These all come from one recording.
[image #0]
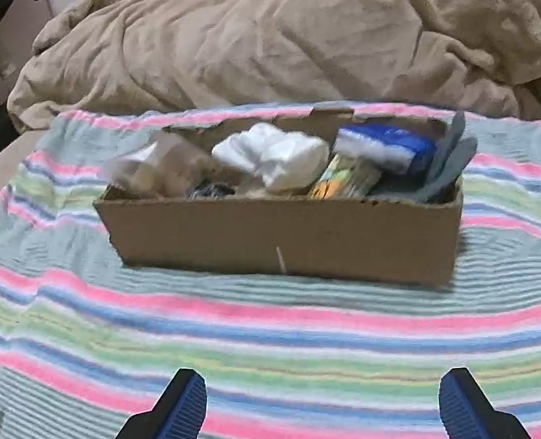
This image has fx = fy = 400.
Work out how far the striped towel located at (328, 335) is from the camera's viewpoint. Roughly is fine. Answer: 237 mm
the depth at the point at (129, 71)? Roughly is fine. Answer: 565 mm
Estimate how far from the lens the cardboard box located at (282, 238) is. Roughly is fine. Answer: 251 mm
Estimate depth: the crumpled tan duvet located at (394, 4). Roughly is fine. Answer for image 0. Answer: 385 mm
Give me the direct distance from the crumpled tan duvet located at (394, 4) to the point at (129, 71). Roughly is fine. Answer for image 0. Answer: 392 mm
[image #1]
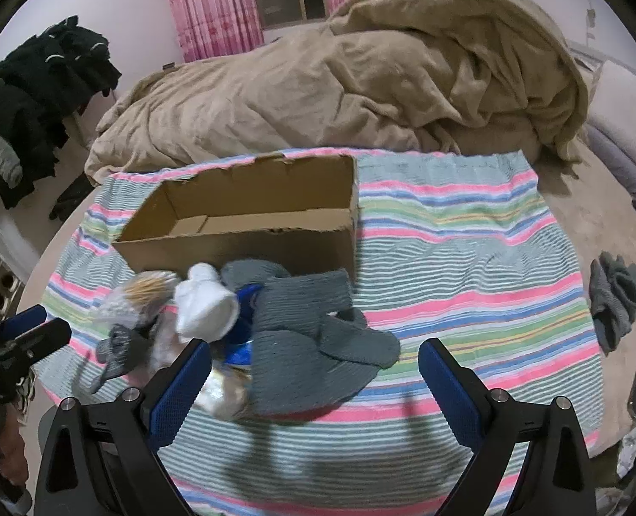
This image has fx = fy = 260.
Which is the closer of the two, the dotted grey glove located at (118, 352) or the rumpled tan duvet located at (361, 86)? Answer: the dotted grey glove
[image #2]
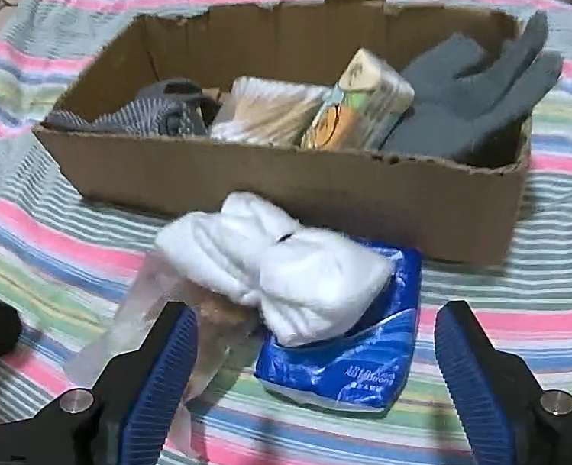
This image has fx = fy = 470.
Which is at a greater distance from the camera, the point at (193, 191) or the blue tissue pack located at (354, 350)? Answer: the point at (193, 191)
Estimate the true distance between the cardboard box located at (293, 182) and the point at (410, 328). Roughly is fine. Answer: 78 mm
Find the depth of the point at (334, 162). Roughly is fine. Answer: 175 mm
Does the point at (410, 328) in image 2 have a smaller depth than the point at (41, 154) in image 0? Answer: yes
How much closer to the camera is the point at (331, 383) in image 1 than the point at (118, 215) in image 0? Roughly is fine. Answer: 123 mm
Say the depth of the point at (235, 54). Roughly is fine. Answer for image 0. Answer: 491 mm
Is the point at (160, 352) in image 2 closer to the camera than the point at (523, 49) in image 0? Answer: yes
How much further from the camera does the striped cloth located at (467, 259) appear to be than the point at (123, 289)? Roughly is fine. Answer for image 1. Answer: 32 mm
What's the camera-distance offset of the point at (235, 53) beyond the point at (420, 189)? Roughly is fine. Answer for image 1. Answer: 1610 mm
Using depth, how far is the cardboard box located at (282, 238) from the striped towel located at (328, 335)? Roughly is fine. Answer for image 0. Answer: 66 mm
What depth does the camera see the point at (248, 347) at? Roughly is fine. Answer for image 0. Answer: 241 mm
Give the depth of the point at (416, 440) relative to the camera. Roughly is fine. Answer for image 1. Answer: 142 mm
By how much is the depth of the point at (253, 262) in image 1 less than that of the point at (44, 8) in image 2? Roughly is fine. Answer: 244 mm
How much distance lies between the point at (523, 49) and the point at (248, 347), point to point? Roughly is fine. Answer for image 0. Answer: 411 mm
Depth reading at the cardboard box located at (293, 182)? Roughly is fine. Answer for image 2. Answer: 196 mm
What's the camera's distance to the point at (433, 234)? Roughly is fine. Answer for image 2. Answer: 194 mm
